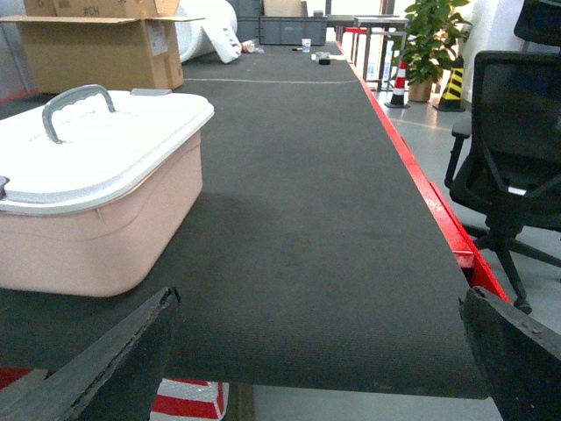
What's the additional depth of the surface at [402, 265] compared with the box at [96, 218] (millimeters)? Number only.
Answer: 135
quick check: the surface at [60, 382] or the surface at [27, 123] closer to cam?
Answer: surface at [60, 382]
